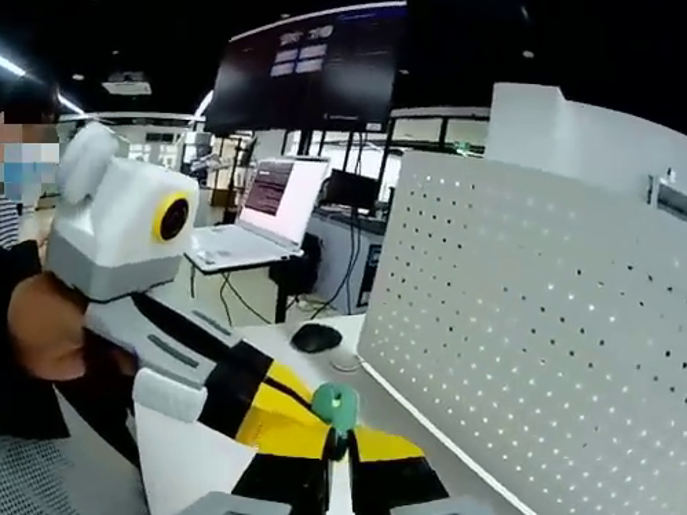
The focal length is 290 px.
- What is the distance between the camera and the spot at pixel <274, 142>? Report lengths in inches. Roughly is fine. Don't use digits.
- one hundred sixty-eight inches
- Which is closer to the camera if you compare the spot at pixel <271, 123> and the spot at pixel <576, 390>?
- the spot at pixel <576, 390>
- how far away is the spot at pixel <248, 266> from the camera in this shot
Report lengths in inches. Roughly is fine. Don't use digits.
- twenty-four inches
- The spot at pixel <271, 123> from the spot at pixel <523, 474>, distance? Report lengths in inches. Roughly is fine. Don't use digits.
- thirty-three inches
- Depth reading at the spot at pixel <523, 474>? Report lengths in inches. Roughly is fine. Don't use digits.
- nine inches
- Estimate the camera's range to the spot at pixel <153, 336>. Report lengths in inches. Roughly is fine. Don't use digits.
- four inches
